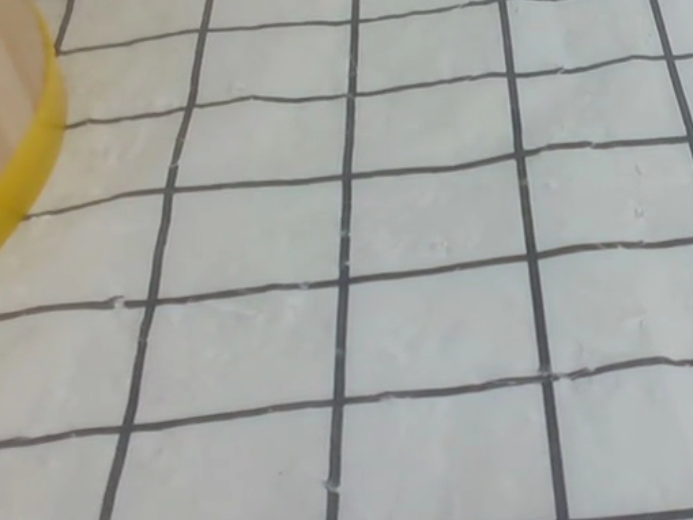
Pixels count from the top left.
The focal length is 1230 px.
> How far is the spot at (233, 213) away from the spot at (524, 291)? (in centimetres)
approx 8.7 centimetres
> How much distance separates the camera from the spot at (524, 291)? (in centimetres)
The depth is 30.1 centimetres.
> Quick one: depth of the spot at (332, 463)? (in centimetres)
About 27.6 centimetres.
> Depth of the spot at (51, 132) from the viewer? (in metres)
It's about 0.372 metres away.
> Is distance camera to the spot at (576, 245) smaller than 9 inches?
no
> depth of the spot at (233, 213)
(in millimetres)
343 millimetres from the camera.
